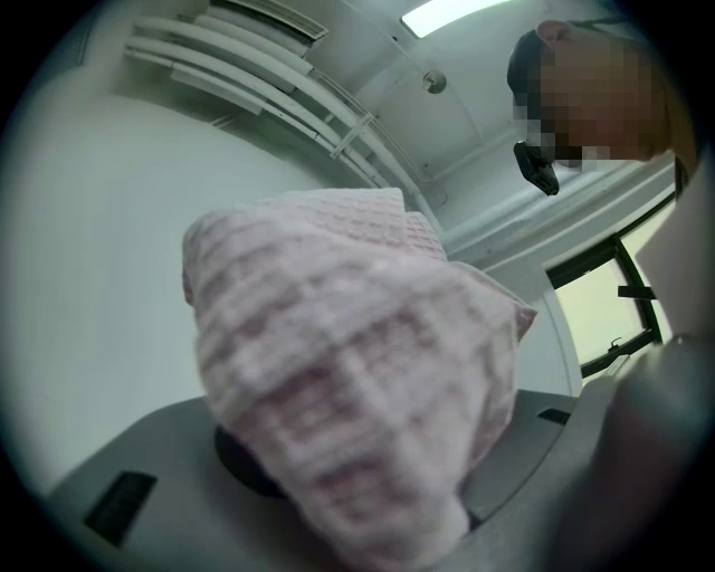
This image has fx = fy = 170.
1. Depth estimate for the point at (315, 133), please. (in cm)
93.7cm
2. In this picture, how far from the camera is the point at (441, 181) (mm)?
1629mm
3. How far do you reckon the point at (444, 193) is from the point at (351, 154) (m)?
1.089m
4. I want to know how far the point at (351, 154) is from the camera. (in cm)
110.0cm
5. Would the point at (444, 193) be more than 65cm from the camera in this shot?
yes
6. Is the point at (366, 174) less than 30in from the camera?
no
